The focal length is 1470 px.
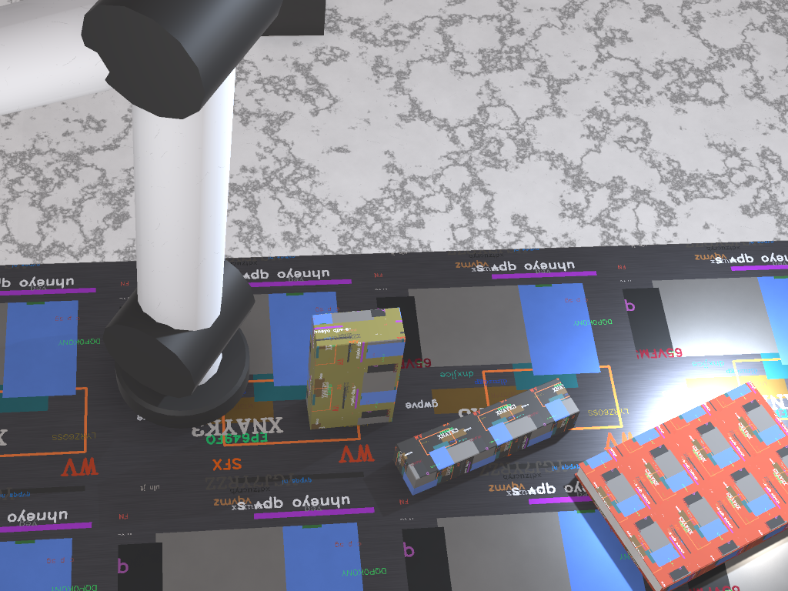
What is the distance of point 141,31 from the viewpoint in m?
1.08

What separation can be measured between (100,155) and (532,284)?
1.18m

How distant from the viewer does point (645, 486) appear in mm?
1544

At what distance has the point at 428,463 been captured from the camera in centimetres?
152.3

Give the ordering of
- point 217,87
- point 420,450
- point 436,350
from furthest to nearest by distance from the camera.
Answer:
1. point 436,350
2. point 420,450
3. point 217,87

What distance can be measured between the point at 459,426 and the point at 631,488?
0.628 ft

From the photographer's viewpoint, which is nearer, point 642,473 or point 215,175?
point 215,175

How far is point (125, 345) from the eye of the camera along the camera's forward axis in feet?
4.86

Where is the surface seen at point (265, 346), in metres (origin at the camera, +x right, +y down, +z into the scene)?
(-0.142, 0.057, 1.630)

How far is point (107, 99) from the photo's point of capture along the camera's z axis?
2.71 meters

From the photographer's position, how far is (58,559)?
57.83 inches

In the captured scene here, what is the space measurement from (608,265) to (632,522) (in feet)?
1.13

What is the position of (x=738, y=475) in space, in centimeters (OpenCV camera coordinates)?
(36.7, 19.1, 156.1)

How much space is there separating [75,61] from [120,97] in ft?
5.29

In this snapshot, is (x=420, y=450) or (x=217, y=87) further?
(x=420, y=450)

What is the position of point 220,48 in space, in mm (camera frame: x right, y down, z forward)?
(-130, -185, 1098)

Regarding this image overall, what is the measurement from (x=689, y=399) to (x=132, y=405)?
0.61 meters

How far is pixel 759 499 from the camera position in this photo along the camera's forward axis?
5.074 ft

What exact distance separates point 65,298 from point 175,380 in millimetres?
232

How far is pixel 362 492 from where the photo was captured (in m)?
1.54

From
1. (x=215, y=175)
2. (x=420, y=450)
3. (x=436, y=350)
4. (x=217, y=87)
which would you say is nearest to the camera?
(x=217, y=87)

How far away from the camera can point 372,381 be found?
59.43 inches
